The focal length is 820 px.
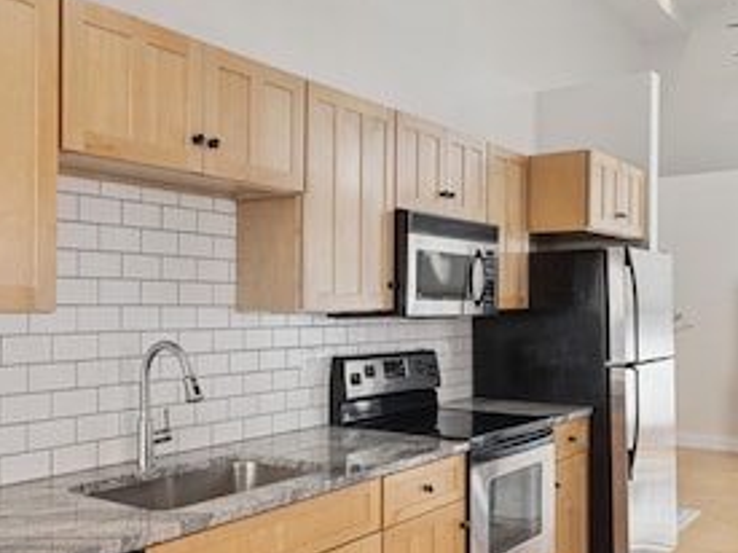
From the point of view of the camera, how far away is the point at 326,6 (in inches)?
142

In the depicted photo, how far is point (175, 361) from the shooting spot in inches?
108

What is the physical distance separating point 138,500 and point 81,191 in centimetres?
95

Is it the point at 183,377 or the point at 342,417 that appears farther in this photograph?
the point at 342,417

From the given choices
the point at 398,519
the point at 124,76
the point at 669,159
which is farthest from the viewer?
the point at 669,159

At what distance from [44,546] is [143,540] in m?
0.21

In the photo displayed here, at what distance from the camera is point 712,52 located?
8.41 metres

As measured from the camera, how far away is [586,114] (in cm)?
541

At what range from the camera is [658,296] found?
4.53 m

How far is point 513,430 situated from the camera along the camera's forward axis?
3369mm

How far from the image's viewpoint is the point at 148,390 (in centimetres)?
255

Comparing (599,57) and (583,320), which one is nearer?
(583,320)

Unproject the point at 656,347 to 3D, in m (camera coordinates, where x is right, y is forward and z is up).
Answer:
(1.53, 4.50, -0.40)

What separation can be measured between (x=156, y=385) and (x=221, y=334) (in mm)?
349

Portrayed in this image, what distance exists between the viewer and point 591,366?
13.5ft

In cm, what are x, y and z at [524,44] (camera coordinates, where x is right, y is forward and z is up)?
(101, 562, 151)

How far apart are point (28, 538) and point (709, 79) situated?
8267 millimetres

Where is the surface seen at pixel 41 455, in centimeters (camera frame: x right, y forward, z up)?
(-95, 229, -52)

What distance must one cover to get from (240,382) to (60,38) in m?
1.41

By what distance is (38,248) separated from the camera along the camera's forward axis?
6.39 feet

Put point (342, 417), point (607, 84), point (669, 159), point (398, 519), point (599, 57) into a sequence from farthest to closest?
point (669, 159) > point (599, 57) > point (607, 84) > point (342, 417) > point (398, 519)

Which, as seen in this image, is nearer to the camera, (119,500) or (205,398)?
(119,500)

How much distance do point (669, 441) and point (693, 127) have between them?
4875 millimetres
